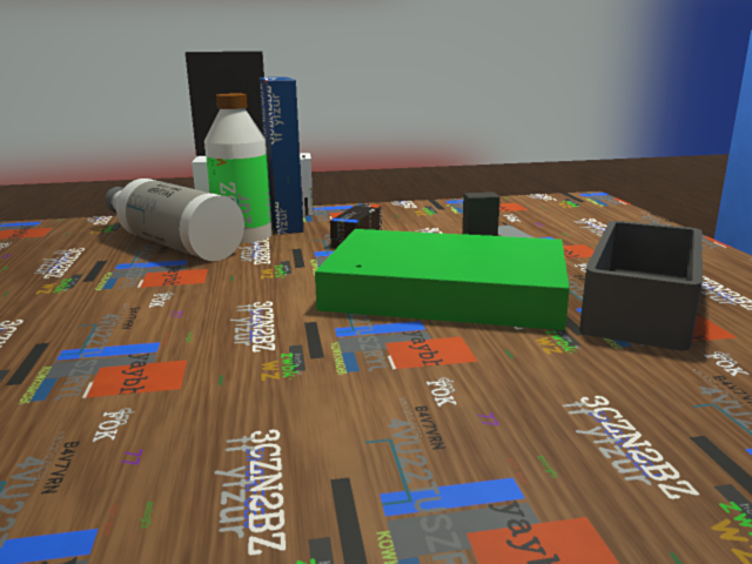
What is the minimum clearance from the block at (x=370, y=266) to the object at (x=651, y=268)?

1cm

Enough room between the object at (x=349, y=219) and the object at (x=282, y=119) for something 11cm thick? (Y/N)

N

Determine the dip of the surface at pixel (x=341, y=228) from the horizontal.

90 deg

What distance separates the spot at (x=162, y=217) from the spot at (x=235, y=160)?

9cm

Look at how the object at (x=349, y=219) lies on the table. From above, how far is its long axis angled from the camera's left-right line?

70 deg

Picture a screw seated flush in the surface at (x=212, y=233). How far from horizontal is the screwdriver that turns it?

0 deg

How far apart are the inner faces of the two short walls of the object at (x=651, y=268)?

13cm

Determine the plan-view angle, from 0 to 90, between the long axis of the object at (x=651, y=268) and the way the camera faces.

26 deg

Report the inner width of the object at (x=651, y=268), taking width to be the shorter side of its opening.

6cm

